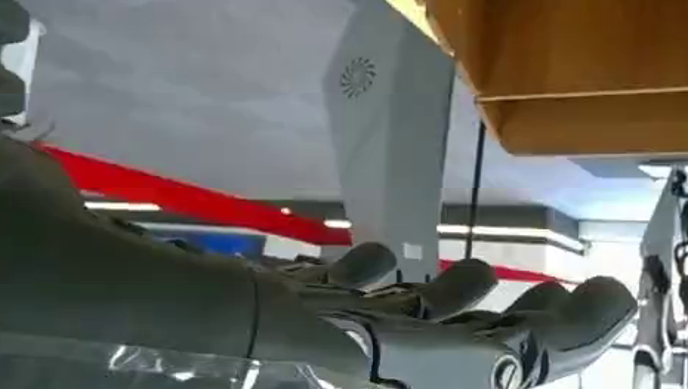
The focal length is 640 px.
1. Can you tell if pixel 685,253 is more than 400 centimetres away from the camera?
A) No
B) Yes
A
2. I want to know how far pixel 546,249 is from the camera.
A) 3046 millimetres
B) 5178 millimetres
B
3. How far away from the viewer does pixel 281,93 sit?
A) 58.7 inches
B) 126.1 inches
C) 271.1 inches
B
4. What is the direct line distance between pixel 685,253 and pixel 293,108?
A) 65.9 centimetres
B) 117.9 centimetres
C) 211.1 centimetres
C
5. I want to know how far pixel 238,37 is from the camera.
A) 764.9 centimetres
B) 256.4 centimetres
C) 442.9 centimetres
B
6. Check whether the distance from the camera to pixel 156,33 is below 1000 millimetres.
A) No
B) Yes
A
